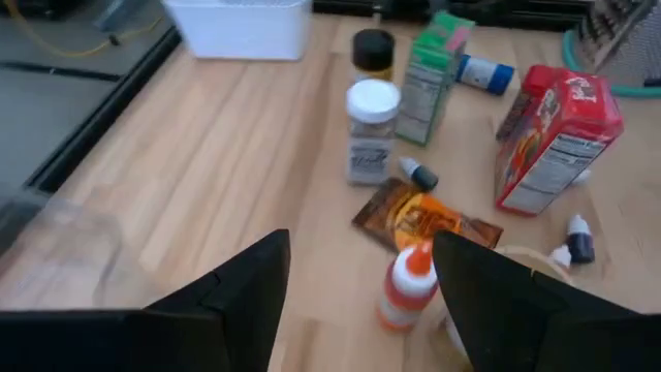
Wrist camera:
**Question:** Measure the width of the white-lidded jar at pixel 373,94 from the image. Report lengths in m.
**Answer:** 0.039 m.

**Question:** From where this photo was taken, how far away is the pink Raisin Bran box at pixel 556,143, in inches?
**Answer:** 10.3 in.

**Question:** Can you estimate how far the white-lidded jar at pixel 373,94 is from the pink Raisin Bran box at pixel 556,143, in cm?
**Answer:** 15.0 cm.

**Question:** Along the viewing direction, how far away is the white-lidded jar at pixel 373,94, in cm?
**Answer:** 28.8 cm.

